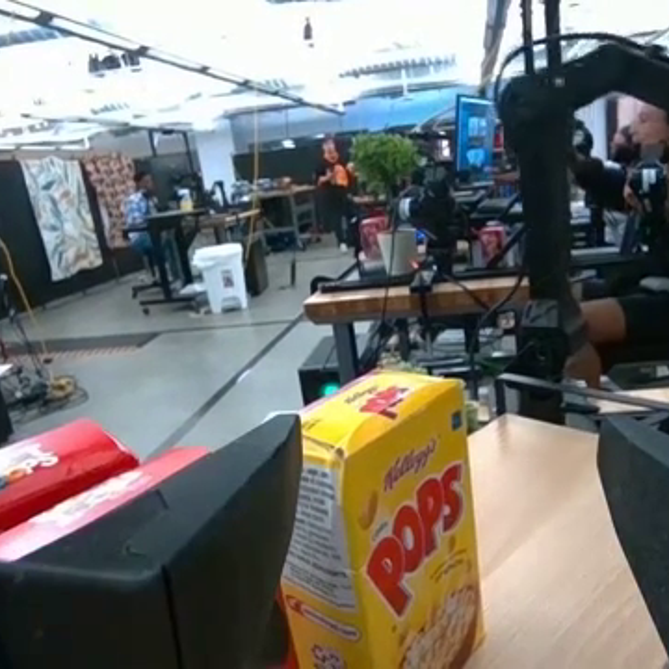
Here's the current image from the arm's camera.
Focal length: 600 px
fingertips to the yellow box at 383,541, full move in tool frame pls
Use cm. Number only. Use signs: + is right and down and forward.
(-1.7, +7.5, +6.7)
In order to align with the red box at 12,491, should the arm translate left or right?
left
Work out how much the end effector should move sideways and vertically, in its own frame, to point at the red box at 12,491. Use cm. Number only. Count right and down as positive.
(-12.9, +4.9)
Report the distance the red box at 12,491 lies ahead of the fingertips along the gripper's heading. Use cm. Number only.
5.7
